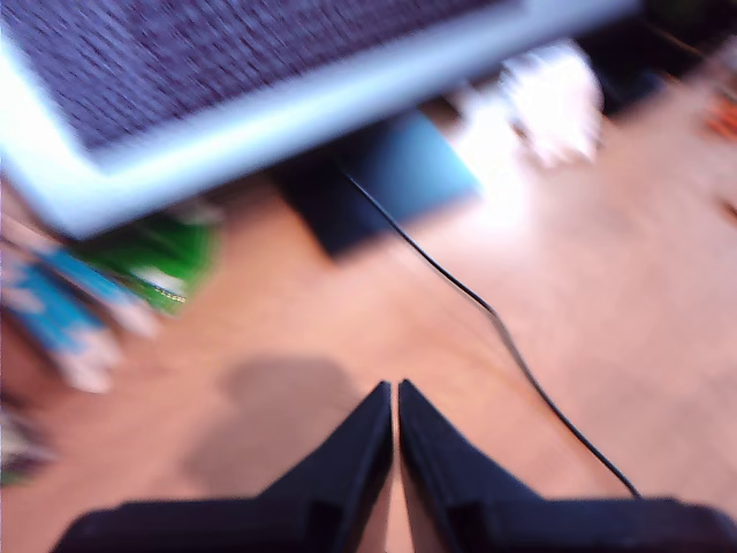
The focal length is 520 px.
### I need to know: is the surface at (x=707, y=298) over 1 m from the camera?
no

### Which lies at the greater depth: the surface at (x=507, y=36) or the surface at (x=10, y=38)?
the surface at (x=507, y=36)

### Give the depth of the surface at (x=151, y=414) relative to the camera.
0.459 m

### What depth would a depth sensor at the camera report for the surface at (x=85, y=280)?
0.468 m

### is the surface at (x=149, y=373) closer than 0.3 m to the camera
no

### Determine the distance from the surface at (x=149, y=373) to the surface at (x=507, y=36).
0.430 m

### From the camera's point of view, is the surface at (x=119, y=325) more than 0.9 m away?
no

